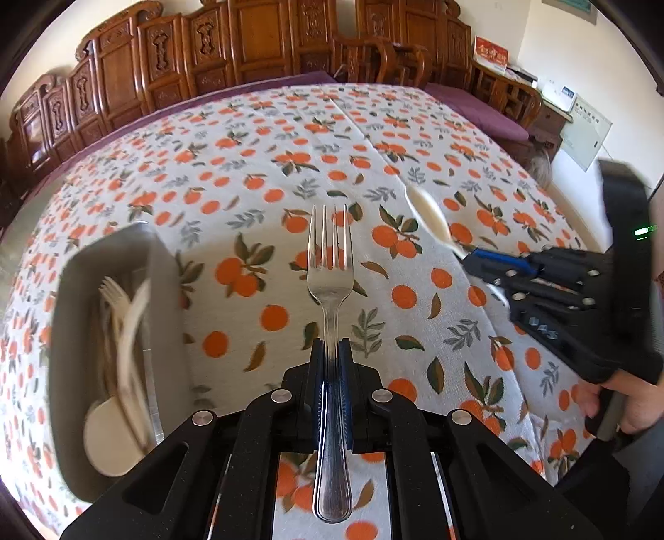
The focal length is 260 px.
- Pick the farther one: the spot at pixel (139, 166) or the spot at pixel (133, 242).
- The spot at pixel (139, 166).
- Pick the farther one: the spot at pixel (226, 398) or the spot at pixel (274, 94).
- The spot at pixel (274, 94).
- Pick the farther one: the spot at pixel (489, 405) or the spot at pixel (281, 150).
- The spot at pixel (281, 150).
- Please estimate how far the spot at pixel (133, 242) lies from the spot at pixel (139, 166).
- 25.3 cm.
